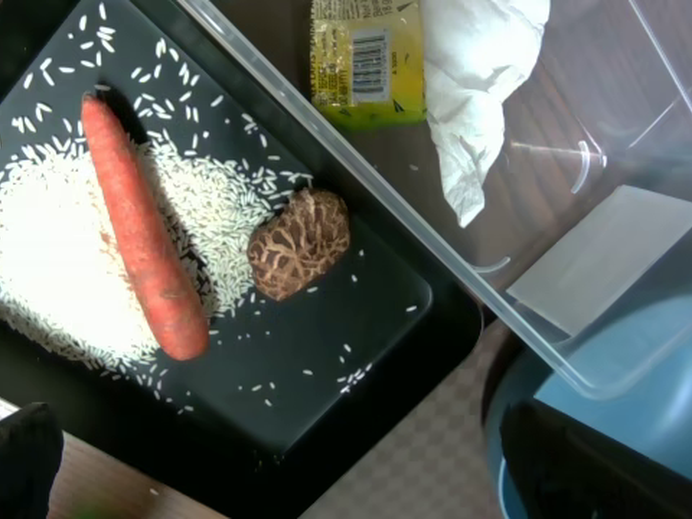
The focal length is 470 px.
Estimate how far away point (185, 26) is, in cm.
20.9
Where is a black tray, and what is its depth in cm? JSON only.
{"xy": [253, 456], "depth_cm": 30.9}
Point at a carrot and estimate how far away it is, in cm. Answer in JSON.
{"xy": [169, 300], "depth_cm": 23.0}
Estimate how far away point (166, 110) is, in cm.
22.6
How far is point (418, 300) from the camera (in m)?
0.291
